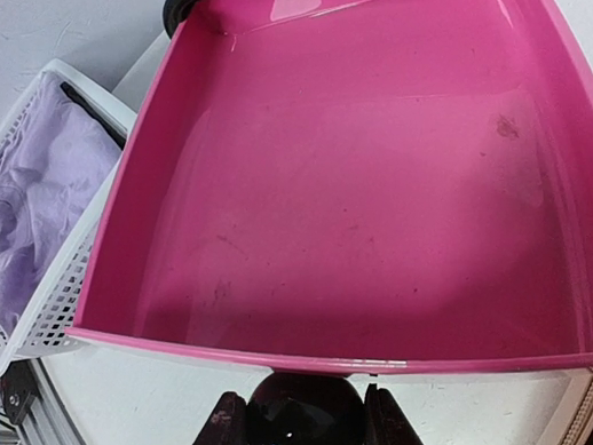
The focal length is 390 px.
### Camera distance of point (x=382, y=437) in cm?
7.2 cm

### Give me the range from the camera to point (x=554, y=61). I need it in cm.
10.9 cm

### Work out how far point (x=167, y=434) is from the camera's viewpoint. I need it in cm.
27.9 cm

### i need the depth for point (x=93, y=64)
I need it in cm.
49.2 cm

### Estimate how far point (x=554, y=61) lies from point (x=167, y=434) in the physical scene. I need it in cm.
34.5 cm

